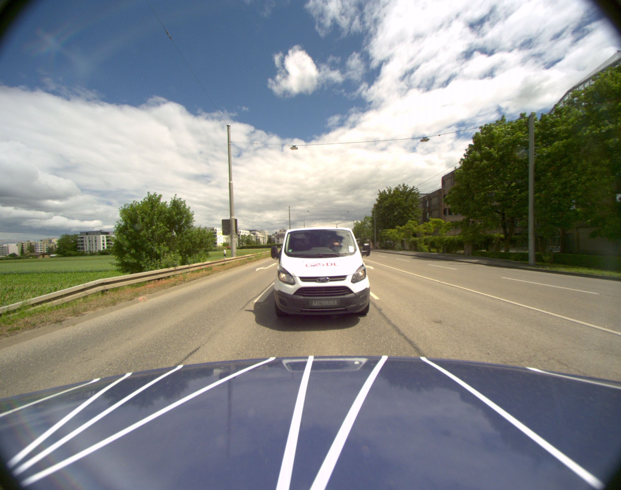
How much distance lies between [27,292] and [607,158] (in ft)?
119

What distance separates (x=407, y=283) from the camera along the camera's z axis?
8773 mm

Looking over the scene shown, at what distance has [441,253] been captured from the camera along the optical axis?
86.4 feet

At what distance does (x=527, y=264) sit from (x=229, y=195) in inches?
862

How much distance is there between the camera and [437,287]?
7.90 meters

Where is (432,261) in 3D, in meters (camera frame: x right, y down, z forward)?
(10.13, 1.21, 18.31)

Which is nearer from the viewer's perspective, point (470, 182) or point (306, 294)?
point (306, 294)

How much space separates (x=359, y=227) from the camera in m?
70.3

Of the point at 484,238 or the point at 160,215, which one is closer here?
the point at 160,215

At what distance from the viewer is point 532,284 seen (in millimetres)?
8253

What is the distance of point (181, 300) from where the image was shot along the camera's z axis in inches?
266

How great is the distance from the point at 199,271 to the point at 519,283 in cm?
1375

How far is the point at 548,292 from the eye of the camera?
698 cm

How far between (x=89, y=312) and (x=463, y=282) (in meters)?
11.8

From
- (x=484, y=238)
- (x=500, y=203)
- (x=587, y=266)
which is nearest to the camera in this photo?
(x=587, y=266)

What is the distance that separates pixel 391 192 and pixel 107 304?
50.5 metres

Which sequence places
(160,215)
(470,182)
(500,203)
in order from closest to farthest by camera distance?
(160,215) < (500,203) < (470,182)

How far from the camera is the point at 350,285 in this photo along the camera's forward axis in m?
4.06

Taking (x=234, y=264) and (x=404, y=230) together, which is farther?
(x=404, y=230)

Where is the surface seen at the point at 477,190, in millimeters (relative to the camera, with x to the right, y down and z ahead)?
(14996, -5180, 19777)

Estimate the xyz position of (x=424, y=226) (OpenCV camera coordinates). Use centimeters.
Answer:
(1553, -285, 2989)

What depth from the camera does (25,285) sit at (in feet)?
61.8

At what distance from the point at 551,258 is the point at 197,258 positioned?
23.4m
